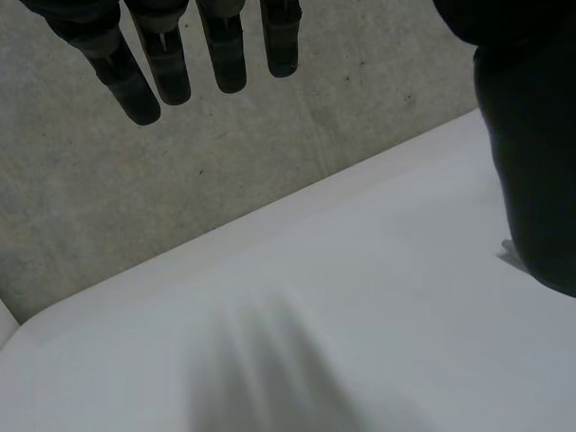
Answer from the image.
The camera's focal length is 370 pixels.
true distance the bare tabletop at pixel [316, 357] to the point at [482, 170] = 13 in
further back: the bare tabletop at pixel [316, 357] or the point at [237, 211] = the point at [237, 211]
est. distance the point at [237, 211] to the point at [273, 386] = 18 in
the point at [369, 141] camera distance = 28 in
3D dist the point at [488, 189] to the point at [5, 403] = 21 in
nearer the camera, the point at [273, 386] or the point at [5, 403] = the point at [273, 386]
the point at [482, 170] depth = 17 in
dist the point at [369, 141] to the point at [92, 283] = 22 in
